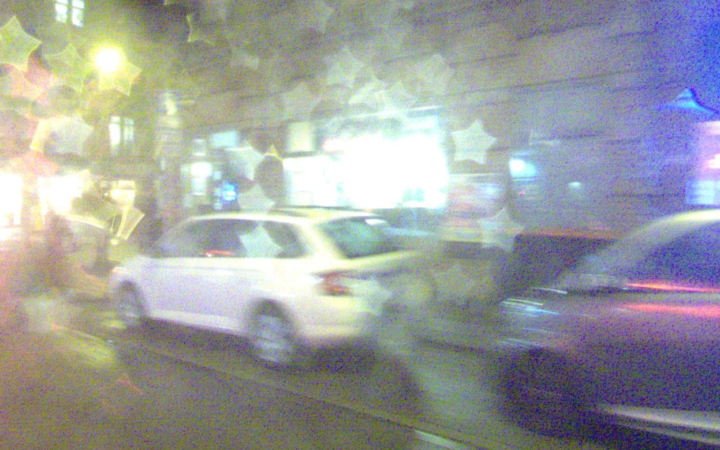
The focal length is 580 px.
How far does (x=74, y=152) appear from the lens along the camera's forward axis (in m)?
33.5

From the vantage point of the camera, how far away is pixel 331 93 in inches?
427

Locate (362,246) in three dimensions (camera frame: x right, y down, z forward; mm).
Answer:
(8, 189, 5286)

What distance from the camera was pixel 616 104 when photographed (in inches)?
315

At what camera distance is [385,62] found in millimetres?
10098

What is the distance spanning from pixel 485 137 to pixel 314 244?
4.60m

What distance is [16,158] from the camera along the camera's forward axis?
3072 centimetres

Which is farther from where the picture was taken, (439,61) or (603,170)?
(439,61)

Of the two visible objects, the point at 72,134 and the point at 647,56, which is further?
the point at 72,134

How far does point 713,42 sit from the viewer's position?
296 inches

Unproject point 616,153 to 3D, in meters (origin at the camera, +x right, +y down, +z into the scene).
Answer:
(3.38, -0.93, 8.02)

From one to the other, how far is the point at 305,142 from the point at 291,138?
455 mm

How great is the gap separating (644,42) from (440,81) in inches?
116

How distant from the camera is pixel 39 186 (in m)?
31.8

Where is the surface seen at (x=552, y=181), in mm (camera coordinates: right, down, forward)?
(2734, -615, 8574)

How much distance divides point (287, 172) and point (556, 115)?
206 inches

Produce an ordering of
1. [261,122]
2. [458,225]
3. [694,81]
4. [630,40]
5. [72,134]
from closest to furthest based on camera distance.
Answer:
1. [694,81]
2. [630,40]
3. [458,225]
4. [261,122]
5. [72,134]

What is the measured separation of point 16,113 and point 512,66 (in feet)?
102

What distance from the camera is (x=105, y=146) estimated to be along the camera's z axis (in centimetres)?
3524

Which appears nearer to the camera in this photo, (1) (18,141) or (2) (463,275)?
(2) (463,275)

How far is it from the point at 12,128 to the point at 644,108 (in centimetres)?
3294

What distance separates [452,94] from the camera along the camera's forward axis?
30.5ft

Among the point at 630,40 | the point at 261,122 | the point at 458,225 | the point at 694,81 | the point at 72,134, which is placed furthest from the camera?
the point at 72,134
